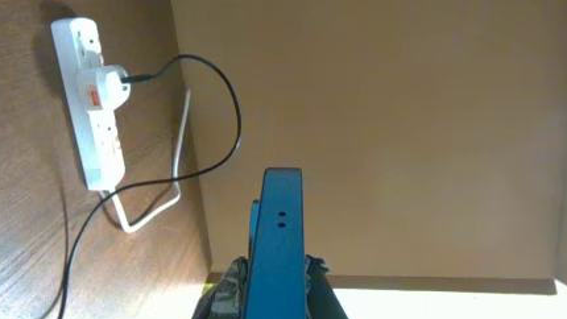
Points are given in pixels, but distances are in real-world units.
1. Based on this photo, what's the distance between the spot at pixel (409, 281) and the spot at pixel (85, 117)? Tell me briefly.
Just about 78.5 cm.
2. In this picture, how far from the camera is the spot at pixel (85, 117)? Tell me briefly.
I'd say 49.5 cm.
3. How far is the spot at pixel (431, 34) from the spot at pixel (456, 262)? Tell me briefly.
About 50.8 cm apart.
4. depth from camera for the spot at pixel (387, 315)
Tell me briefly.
233.3 cm, roughly.
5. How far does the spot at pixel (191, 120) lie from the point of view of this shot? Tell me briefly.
Roughly 92.3 cm.
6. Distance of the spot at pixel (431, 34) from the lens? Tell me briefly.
Around 78.7 cm.
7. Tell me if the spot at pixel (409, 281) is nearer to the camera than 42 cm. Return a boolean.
False
